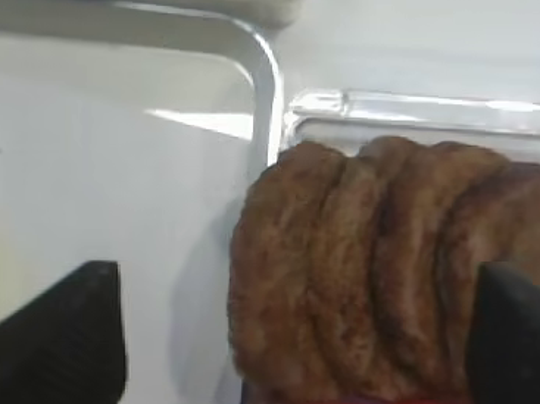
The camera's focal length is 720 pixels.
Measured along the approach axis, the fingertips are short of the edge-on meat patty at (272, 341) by 2.8 in.
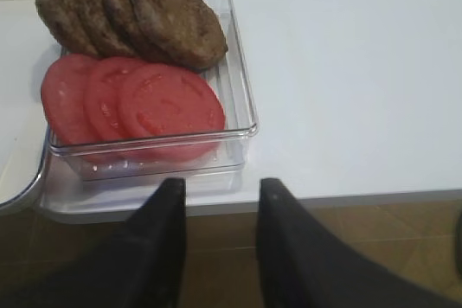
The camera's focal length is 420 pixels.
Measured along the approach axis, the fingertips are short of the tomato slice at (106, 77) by 7.4 in.
